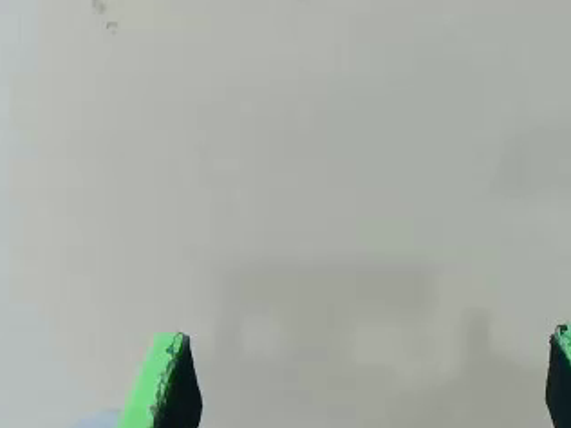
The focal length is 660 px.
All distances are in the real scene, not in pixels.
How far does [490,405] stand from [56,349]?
0.190 metres

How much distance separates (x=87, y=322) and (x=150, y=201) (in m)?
0.062

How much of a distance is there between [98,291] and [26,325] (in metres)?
0.043

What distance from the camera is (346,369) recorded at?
0.850 feet

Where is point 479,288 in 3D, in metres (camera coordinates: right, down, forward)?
(0.076, 0.030, 0.252)

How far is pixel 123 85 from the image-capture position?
0.293 m

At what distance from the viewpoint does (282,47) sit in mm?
279

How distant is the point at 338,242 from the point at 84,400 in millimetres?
136

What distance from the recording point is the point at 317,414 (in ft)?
0.851

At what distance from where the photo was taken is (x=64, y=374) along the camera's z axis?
285 mm

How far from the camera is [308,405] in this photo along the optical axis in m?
0.260

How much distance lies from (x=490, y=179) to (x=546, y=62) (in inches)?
2.23

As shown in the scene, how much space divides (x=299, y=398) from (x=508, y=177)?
12.4 centimetres

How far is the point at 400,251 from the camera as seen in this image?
0.260m

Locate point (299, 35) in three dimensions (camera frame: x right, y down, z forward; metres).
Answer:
(0.005, -0.078, 0.278)

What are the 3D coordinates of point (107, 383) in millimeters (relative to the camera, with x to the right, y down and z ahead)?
(-80, 76, 279)

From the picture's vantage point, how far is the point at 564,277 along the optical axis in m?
0.245

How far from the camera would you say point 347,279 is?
263mm
